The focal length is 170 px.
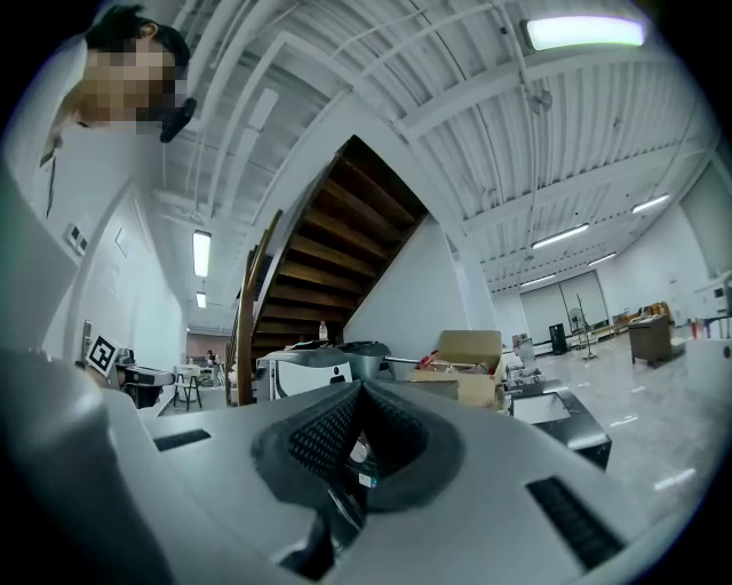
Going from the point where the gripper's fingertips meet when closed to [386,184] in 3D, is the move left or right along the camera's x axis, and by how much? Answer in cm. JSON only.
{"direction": "right", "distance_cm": 18.3}

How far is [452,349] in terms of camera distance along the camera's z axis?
1.419m

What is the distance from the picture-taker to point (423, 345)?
5.507 ft

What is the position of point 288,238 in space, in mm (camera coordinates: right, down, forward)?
(-615, -447, 1255)

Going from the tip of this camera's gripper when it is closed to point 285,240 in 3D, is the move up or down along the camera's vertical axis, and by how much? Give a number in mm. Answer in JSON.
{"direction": "up", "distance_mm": 493}

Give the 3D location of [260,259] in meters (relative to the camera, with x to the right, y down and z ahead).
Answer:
(-1.115, -0.367, 1.620)

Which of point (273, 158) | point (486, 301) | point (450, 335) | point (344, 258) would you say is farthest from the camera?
point (486, 301)

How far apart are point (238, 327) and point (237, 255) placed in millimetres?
1166

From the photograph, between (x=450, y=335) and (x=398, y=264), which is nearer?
(x=450, y=335)

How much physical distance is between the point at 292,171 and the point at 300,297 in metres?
1.150

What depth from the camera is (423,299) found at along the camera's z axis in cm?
175.2

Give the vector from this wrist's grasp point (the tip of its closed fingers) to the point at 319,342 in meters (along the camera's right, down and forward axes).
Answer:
(-0.322, 0.275, 1.047)

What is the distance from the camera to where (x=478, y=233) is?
7.234 feet

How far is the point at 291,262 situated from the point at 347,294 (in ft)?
2.804

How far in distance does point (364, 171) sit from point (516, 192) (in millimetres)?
1800

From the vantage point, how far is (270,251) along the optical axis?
1.878m

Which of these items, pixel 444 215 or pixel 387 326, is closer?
pixel 444 215

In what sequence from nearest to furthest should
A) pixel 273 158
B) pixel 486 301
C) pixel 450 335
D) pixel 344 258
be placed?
1. pixel 273 158
2. pixel 450 335
3. pixel 344 258
4. pixel 486 301

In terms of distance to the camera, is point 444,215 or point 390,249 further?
point 390,249

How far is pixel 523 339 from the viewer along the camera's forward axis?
407.8 centimetres

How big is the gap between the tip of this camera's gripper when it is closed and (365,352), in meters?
1.517

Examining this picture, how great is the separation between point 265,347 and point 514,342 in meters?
6.189

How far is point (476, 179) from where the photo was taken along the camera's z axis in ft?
4.647

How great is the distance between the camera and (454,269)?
5.270 feet

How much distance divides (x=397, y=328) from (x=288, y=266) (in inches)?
50.77

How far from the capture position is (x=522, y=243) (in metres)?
2.443

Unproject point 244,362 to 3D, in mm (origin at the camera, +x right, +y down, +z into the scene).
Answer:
(-1305, 721, 1544)
